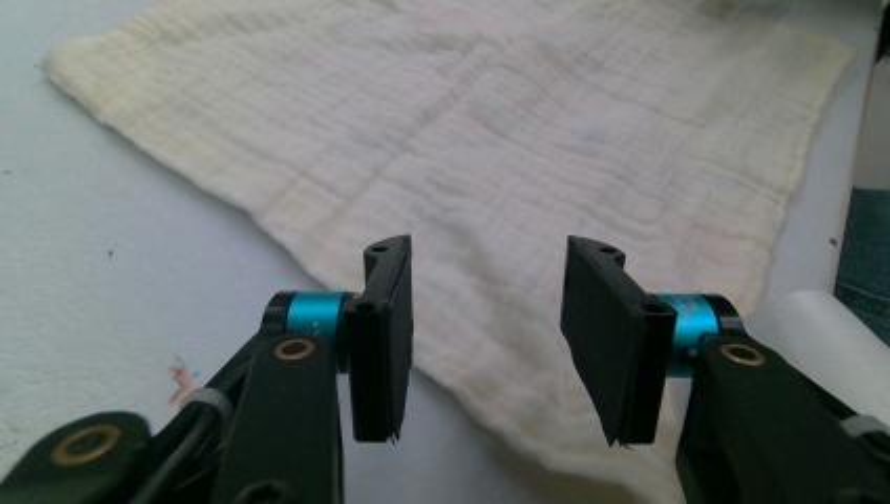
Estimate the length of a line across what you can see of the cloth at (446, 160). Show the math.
Physical size ≈ 30.1 cm
Edges: (112, 34), (763, 281)
Size in the image = √((763 - 112)² + (281 - 34)²) = 696 px
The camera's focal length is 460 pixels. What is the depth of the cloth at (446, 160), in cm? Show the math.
Distance from the camera = focal length × physical size / size in the image = 460 × 30.1 / 696 = 19.9 cm
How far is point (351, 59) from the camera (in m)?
0.222
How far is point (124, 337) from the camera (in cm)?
12.8
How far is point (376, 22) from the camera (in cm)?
25.0
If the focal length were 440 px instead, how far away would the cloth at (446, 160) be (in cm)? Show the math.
Distance from the camera = focal length × physical size / size in the image = 440 × 30.1 / 696 = 19.0 cm
